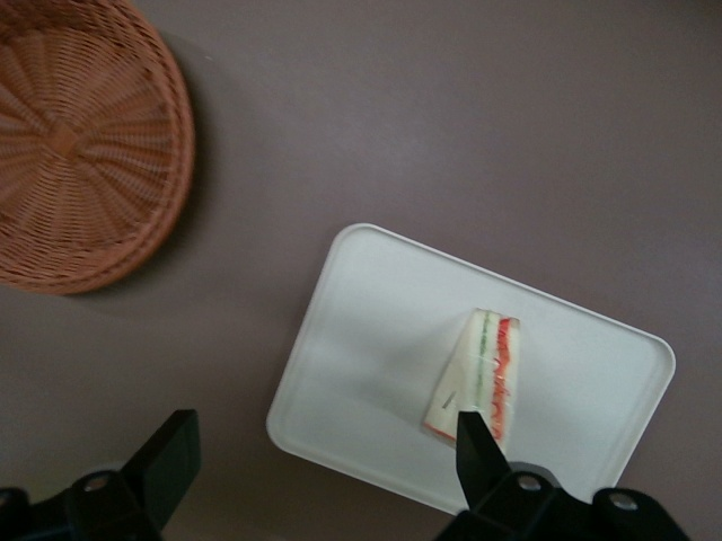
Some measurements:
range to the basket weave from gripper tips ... 17 inches
